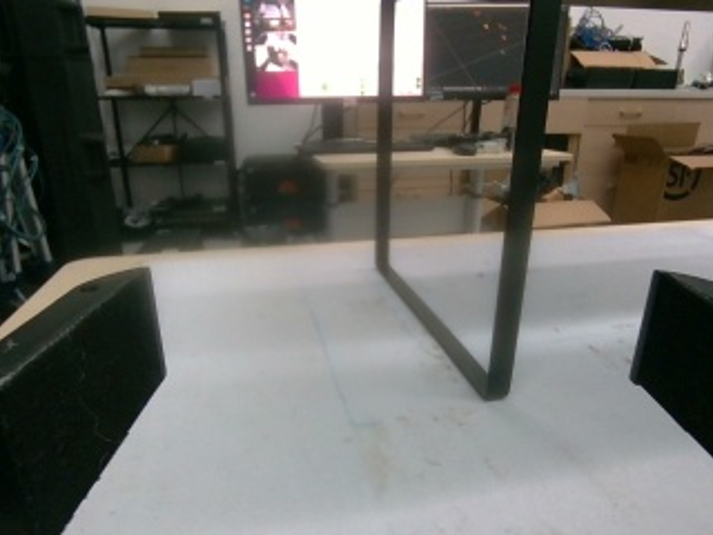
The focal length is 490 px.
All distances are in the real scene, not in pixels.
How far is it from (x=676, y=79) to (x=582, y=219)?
1286 millimetres

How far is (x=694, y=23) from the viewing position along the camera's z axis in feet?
9.474

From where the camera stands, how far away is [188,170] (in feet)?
9.978

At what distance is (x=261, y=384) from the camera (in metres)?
0.244

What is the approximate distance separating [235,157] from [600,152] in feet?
7.123

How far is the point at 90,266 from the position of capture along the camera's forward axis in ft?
1.515

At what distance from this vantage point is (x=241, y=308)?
33.2 cm

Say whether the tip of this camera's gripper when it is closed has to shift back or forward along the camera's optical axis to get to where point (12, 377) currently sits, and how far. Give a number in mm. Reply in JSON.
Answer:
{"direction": "back", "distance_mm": 60}

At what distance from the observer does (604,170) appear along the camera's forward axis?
9.190 feet

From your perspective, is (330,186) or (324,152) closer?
(324,152)

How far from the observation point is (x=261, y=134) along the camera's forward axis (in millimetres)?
3063

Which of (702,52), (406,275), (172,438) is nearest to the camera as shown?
(172,438)

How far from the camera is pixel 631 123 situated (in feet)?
8.957

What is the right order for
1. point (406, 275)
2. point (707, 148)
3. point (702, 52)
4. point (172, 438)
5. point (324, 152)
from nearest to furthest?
point (172, 438), point (406, 275), point (324, 152), point (707, 148), point (702, 52)

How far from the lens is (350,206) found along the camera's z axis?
5.822 feet

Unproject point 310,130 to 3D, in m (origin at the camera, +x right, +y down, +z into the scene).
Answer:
(-0.292, -0.873, 3.080)

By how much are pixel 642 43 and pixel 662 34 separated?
0.126 metres

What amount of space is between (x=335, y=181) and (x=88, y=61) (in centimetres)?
127.0

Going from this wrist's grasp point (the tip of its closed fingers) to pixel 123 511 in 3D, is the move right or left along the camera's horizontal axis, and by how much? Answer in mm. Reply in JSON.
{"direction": "left", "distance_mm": 90}

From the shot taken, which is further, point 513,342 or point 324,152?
point 324,152

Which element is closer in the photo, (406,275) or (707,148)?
(406,275)

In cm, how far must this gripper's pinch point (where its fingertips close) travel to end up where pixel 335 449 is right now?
11.0

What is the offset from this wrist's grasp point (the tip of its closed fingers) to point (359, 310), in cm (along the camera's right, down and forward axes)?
(-0.5, 2.2, 21.6)

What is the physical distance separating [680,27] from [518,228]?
3554 mm

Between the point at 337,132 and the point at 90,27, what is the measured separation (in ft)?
6.359

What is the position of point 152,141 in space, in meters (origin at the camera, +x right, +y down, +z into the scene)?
(-1.212, -0.748, 2.847)

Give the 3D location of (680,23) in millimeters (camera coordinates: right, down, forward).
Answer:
(1919, -1446, 2879)
